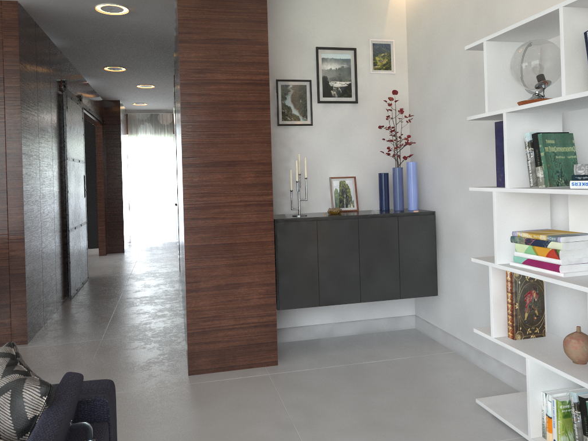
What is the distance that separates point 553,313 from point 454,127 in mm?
1293

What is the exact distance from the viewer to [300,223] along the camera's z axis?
130 inches

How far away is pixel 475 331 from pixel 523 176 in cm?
84

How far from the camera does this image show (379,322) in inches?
154

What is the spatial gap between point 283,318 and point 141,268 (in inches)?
152

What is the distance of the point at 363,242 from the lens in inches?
134

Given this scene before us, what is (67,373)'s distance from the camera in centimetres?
159

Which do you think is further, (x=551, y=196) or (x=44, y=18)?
(x=44, y=18)

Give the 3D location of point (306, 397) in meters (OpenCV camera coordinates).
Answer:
(0.07, 0.94, 2.82)

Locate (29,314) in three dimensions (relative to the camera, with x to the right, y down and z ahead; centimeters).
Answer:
(-200, 70, 392)

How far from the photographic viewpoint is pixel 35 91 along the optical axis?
13.6ft

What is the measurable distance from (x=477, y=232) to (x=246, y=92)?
1647 mm

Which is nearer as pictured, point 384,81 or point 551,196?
point 551,196

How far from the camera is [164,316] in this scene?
4550mm

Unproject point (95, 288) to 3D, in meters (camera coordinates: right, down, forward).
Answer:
(-2.21, 0.76, 5.77)

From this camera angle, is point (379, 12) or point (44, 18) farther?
point (44, 18)

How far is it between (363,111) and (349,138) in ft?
0.76

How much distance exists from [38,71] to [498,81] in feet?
12.2

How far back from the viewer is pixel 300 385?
298 cm

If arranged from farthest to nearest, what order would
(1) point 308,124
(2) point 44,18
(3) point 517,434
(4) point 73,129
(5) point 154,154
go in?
(5) point 154,154
(4) point 73,129
(2) point 44,18
(1) point 308,124
(3) point 517,434

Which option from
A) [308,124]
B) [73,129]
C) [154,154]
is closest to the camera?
[308,124]

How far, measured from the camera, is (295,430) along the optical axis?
8.10ft

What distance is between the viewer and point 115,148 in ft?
27.6
